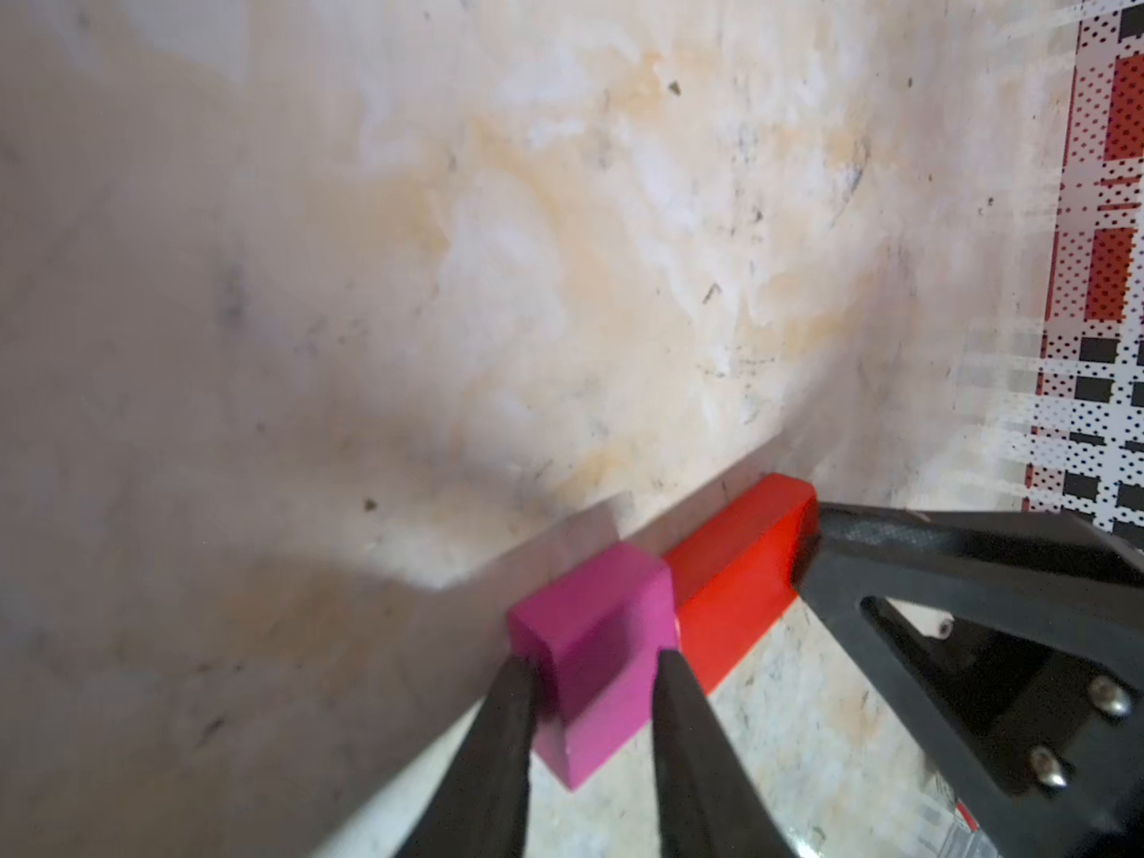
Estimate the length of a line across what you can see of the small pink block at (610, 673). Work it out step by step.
Real size: about 3.3 cm
Endpoints: (554, 582), (642, 725)
Size in pixels = sqrt((642 - 554)^2 + (725 - 582)^2) = 168 px
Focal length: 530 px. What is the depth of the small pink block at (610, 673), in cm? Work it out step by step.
Distance from the camera = focal length * real size / size in pixels = 530 * 3.3 / 168 = 10.4 cm
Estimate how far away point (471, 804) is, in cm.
6.2
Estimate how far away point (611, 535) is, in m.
0.115
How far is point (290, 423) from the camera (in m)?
0.071
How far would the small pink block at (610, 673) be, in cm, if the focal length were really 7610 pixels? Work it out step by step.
Distance from the camera = focal length * real size / size in pixels = 7610 * 3.3 / 168 = 149.5 cm
